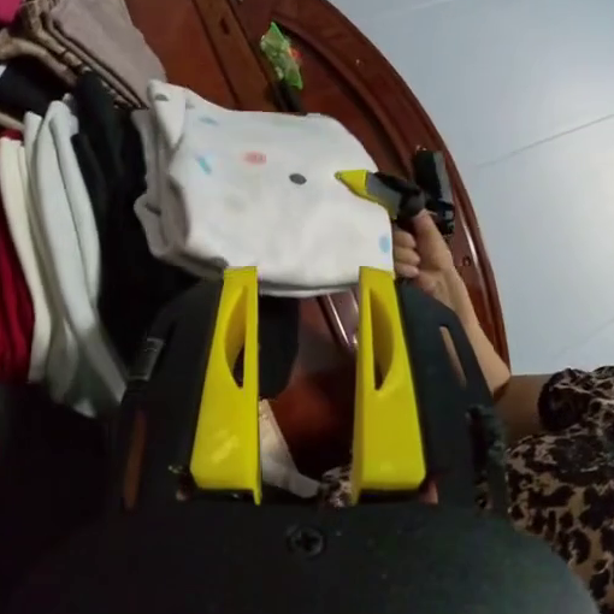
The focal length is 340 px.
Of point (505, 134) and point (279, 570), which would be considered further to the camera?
point (505, 134)

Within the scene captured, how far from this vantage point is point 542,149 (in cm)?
99.9

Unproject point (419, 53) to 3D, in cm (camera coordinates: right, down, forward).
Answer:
(42.9, -94.5, 101.6)

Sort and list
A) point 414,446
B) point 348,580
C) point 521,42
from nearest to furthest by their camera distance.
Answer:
point 348,580, point 414,446, point 521,42

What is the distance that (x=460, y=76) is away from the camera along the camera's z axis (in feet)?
3.32

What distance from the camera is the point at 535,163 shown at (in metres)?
1.01

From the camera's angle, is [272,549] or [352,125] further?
[352,125]

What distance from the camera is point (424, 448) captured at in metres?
0.07

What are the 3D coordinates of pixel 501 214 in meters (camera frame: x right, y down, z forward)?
(0.691, -0.314, 1.060)

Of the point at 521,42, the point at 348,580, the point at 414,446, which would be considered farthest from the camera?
the point at 521,42

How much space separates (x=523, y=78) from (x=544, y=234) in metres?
0.63

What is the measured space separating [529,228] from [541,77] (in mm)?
641

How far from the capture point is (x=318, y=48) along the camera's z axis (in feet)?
3.09

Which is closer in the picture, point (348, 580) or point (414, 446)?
point (348, 580)

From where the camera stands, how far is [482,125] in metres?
1.02

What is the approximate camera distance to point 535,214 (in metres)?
1.04

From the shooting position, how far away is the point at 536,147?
100.3 cm

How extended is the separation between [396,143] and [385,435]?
3.592 ft

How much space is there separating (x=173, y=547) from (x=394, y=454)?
4.7 centimetres

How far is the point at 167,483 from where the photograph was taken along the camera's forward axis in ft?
0.20

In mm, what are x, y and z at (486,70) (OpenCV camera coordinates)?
(700, -894, 996)

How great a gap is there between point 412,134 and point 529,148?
475 millimetres

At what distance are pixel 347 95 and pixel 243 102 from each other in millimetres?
365
